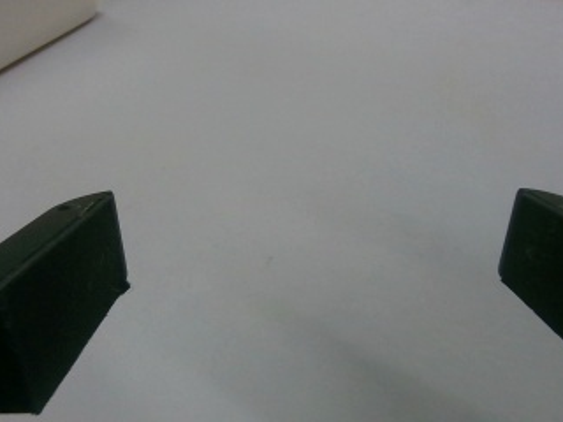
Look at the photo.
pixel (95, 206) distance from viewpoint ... 3.1 in
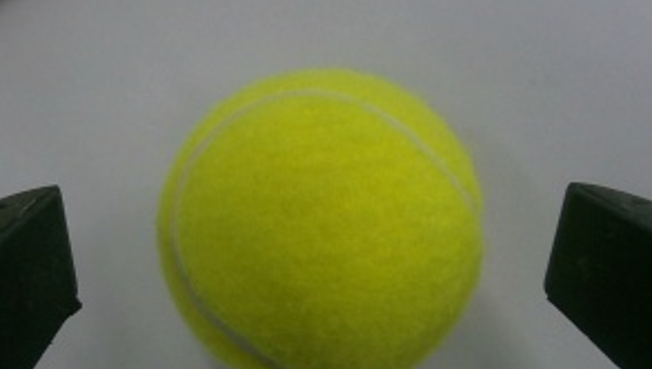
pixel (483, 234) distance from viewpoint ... 5.6 in
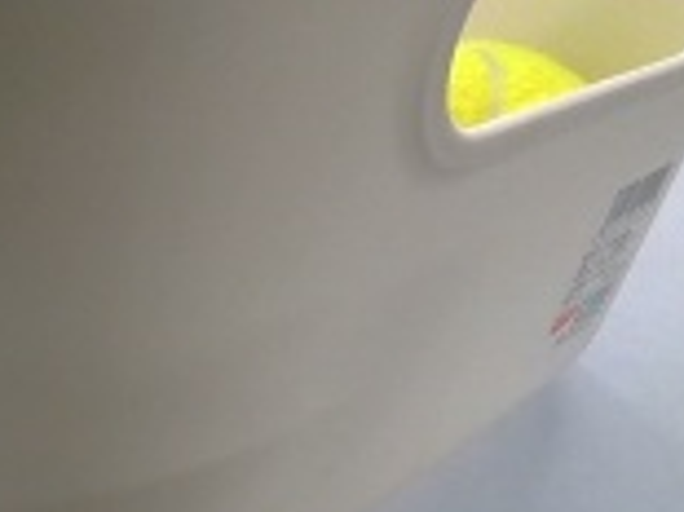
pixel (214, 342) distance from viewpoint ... 4.7 in
